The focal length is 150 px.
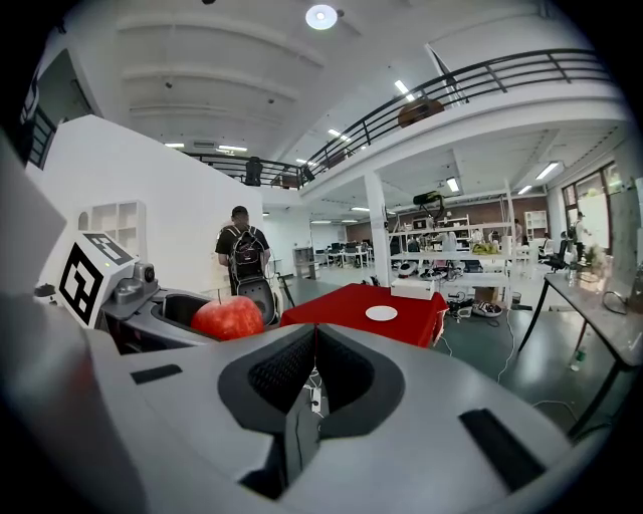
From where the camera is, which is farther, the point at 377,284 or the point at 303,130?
the point at 303,130

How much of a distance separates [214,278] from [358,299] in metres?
1.798

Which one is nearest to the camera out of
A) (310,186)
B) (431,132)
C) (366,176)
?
(431,132)

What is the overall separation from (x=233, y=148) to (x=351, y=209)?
541.0cm

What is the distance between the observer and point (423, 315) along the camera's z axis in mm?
595

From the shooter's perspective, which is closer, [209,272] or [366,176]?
[209,272]

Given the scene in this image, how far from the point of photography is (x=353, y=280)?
4.646 m

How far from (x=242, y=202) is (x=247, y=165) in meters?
2.446

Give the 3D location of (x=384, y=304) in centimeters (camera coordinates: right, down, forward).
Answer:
(37.0, 30.0, 79.8)

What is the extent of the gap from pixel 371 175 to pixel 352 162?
0.494 meters

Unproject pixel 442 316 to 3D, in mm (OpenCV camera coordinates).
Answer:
(795, 418, 777)

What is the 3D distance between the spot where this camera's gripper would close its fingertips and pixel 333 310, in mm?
775

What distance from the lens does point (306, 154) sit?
6.672m

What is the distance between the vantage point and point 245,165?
12.018 ft

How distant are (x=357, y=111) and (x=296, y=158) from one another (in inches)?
145.75

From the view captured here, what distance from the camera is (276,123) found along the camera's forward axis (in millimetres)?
4490

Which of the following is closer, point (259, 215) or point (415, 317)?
point (415, 317)

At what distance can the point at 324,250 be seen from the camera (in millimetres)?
6377

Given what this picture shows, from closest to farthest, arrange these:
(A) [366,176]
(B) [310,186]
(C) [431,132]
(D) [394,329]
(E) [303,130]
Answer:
(D) [394,329] → (C) [431,132] → (A) [366,176] → (B) [310,186] → (E) [303,130]

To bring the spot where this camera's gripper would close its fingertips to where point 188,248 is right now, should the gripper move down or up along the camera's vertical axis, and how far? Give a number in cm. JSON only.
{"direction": "up", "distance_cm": 9.4}

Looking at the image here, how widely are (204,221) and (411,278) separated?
10.756 ft

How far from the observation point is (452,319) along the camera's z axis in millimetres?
1473

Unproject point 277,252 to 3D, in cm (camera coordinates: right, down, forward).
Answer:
(-144.9, 2.0, 524.2)

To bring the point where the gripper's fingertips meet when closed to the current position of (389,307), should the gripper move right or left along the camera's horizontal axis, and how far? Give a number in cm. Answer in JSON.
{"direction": "right", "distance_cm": 38.0}

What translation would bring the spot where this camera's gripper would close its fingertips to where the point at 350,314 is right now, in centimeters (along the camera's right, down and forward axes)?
(16.9, 27.5, 64.4)

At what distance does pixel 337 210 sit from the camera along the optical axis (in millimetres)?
5818

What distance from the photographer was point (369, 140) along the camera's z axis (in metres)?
2.592
